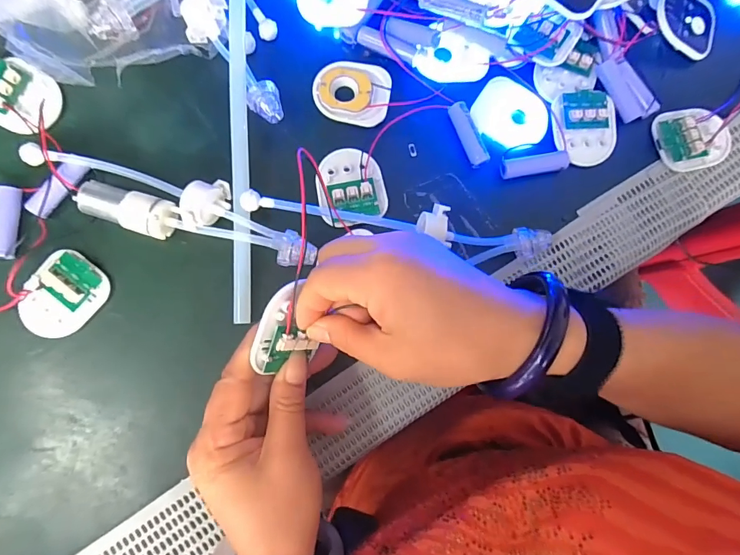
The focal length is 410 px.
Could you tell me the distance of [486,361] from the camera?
0.624 ft

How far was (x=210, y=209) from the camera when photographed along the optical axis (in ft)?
0.927

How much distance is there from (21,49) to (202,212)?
0.425 feet

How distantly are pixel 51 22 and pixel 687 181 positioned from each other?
0.479 m

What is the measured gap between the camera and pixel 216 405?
0.217m

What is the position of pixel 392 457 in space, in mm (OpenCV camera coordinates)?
(22, 172, 393)

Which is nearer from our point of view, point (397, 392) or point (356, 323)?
point (356, 323)

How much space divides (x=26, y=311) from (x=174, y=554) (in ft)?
0.625

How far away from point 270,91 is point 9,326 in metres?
0.245

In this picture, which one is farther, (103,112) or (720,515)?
(103,112)

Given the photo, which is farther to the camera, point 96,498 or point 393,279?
point 96,498

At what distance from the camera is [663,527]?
17.8 cm

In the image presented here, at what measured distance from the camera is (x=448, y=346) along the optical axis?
0.188 meters

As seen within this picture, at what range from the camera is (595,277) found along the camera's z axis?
306 millimetres

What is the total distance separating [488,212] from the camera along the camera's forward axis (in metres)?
0.312

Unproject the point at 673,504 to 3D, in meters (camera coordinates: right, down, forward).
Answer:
(0.136, 0.102, 0.184)

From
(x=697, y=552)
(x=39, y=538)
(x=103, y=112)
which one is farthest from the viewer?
(x=103, y=112)

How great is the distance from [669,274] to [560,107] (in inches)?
30.90

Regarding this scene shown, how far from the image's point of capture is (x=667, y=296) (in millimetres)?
924

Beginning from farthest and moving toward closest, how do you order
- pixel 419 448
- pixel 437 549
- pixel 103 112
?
pixel 419 448
pixel 103 112
pixel 437 549

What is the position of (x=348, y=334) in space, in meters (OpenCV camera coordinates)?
(-0.011, 0.031, 0.219)

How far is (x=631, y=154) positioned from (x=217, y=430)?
351 mm

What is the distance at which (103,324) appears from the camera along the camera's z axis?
0.949 feet
